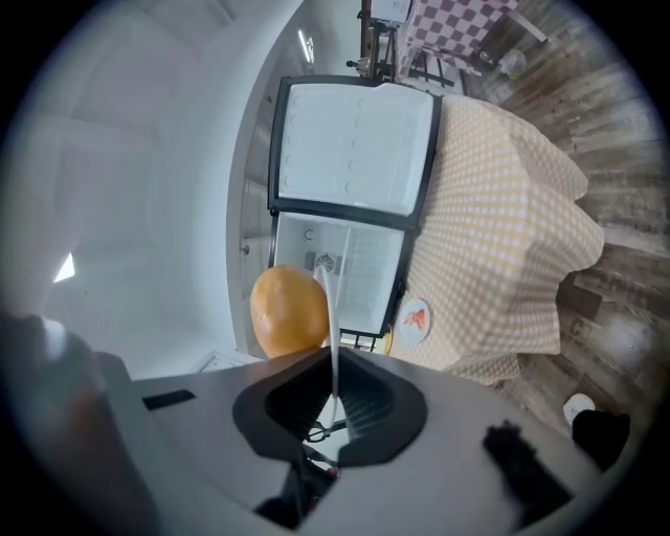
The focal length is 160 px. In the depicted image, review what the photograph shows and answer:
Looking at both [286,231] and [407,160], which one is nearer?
[407,160]

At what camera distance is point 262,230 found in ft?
12.27

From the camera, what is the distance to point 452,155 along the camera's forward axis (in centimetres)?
29.0

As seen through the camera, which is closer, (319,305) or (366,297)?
(319,305)

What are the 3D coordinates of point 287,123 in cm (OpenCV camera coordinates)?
(-14.1, -41.7, 35.5)

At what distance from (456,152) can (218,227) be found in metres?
1.88

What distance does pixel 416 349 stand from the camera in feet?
1.23

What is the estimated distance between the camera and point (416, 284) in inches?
17.86

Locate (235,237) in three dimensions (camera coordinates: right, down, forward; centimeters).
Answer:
(-109.5, -31.9, 153.3)

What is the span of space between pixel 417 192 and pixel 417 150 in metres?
0.12

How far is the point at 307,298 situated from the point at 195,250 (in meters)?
2.11

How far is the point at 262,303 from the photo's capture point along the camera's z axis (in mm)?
115

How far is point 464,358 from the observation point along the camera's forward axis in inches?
8.36

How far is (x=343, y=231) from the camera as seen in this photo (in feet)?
2.30

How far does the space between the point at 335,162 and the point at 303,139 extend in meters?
0.12

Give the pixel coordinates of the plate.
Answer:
(332, 314)

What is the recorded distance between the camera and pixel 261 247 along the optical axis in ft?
12.02

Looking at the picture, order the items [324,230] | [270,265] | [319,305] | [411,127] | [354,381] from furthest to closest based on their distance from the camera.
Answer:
[324,230], [270,265], [411,127], [319,305], [354,381]

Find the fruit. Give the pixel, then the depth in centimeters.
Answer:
[288, 310], 11.3 centimeters
